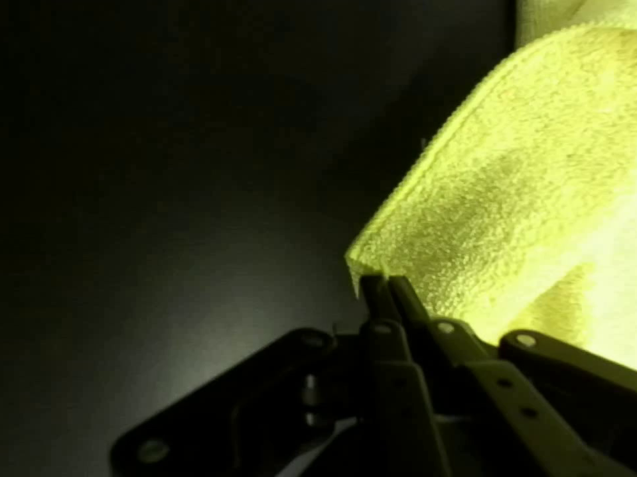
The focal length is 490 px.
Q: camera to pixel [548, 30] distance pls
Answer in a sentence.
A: In camera coordinates, pixel [548, 30] has a depth of 20.9 cm.
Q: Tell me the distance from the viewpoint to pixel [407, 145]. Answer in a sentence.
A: Pixel [407, 145] is at a depth of 23.8 cm.
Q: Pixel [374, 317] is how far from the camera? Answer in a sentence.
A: From the lens, pixel [374, 317] is about 13.9 cm away.
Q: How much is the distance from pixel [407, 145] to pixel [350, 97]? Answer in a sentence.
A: The distance separating pixel [407, 145] and pixel [350, 97] is roughly 3.6 cm.
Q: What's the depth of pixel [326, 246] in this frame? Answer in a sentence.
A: Pixel [326, 246] appears at a camera distance of 25.4 cm.
